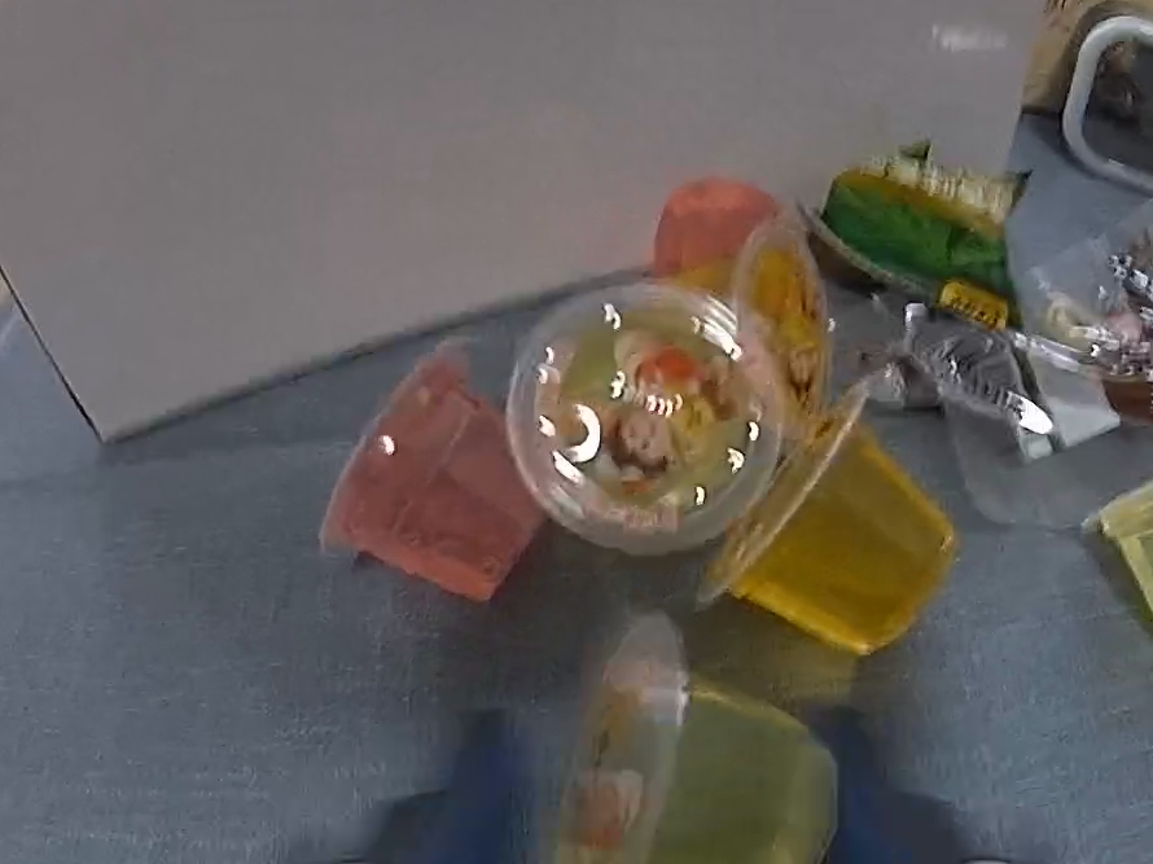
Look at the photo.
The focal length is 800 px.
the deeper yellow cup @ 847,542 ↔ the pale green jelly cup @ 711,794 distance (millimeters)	51
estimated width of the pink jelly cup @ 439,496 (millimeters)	34
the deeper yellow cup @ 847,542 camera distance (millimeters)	129
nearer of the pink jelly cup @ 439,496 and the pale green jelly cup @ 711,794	pale green jelly cup
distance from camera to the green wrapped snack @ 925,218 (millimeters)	185
